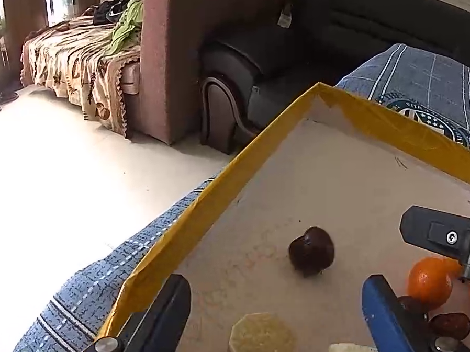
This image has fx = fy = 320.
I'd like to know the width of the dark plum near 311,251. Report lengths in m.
0.029 metres or so.

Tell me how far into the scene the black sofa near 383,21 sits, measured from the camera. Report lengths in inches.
Approximately 52.1 inches.

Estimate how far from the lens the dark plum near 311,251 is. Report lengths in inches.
It's roughly 7.4 inches from the lens.

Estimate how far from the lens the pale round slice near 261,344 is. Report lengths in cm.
It's 13.3 centimetres away.

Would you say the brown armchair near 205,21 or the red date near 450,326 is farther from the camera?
The brown armchair, by depth.

